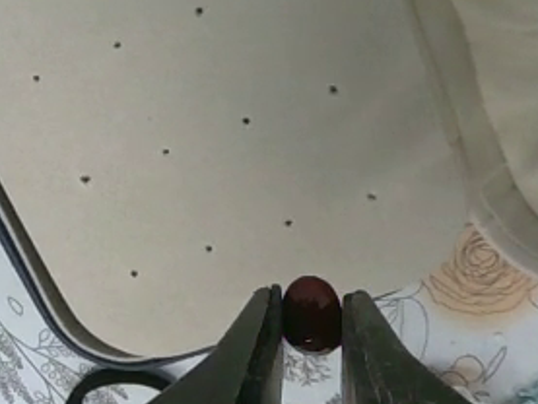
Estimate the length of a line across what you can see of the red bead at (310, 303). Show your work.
Real size ≈ 1.4 cm
Edge pixels: (310, 276), (310, 352)
Apparent size = 352 - 276 = 76 px
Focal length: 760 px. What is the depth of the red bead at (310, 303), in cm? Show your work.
Distance from the camera = focal length * real size / apparent size = 760 * 1.4 / 76 = 14.0 cm
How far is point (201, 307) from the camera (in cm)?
18.8
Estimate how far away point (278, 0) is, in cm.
16.0
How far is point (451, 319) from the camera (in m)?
0.223
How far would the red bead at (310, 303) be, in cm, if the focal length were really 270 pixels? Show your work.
Distance from the camera = focal length * real size / apparent size = 270 * 1.4 / 76 = 5.0 cm
